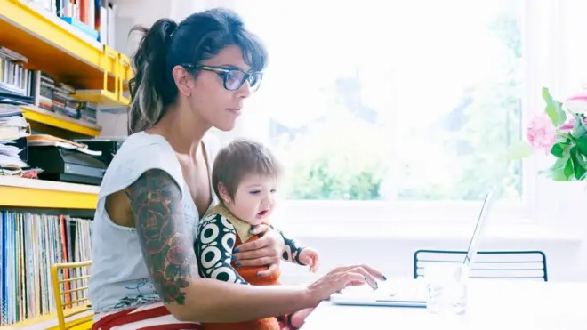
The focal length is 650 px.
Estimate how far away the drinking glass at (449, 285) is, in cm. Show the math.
Edge pixels: (446, 263), (446, 314)
True size ≈ 9.4 cm
Apparent size = 314 - 263 = 51 px
Distance = focal length · true size / apparent size = 650 · 9.4 / 51 = 119.8 cm
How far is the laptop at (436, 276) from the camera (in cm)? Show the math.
Edge pixels: (329, 300), (492, 194)
True size ≈ 38.4 cm
Apparent size = √((492 - 329)² + (300 - 194)²) = 194 px
Distance = focal length · true size / apparent size = 650 · 38.4 / 194 = 128.7 cm
